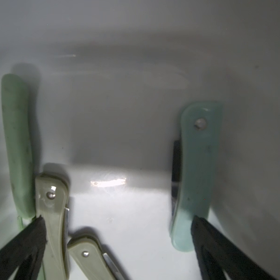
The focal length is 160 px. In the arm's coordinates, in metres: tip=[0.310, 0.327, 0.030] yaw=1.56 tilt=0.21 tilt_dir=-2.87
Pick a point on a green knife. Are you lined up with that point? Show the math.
Green knife: pixel (16, 145)
Going straight down, the gripper lands at: (124, 204)
Gap right in the picture ≈ -0.066 m
Gap up in the picture ≈ 0.044 m
Picture right, in the arm's axes = (cos(yaw), sin(yaw)) = (cos(1.56), sin(1.56)) = (0.011, 1.000)
Picture up, in the arm's axes = (-sin(yaw), cos(yaw)) = (-1.000, 0.011)
Move = gap right × picture right + gap up × picture up = -0.066 × (0.011, 1.000) + 0.044 × (-1.000, 0.011) = (-0.045, -0.066) m
Target = tip + move = (0.310, 0.327) + (-0.045, -0.066) = (0.265, 0.261) m
Length of the move = √((-0.045)² + (-0.066)²) = 0.080 m
Lined up (within 0.02 m)? 0.080 ≥ 0.02, so no
